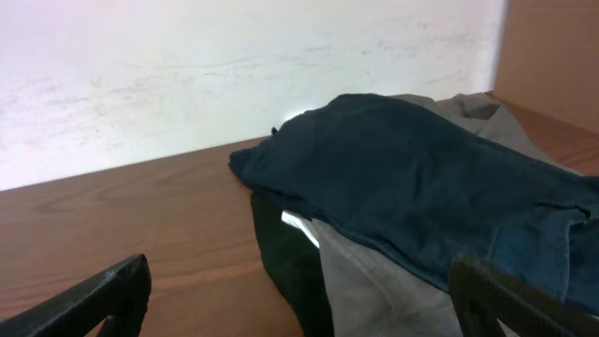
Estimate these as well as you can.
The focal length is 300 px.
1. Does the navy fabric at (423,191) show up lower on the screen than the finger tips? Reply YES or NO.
NO.
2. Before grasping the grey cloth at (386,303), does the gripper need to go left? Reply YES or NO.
NO
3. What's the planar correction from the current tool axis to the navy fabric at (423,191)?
Go 12.6 cm right and 7.7 cm down.
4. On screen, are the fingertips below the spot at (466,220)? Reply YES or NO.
YES.
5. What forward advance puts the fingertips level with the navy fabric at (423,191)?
Around 19.5 cm to go.
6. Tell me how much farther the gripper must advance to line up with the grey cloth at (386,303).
It's 9.6 cm.
